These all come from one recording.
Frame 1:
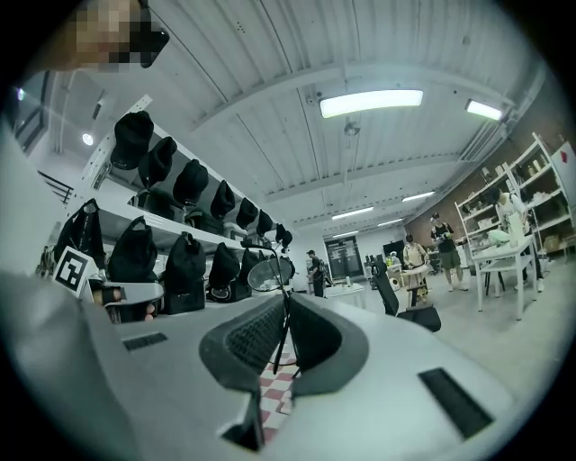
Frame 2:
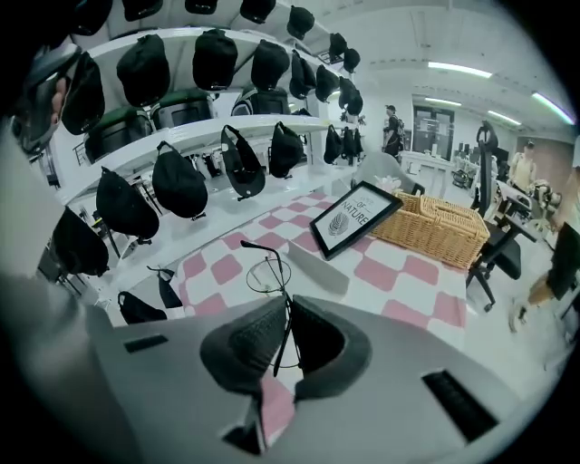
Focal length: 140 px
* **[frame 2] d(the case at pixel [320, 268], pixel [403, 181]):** 103 cm
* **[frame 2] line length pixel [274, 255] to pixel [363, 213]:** 23 cm
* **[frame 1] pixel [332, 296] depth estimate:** 189 cm
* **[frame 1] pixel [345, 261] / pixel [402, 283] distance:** 192 cm
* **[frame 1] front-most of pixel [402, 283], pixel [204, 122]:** pixel [204, 122]
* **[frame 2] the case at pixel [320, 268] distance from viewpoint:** 24 cm
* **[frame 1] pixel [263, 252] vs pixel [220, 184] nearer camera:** pixel [220, 184]
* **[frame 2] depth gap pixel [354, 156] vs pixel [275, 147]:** 56 cm
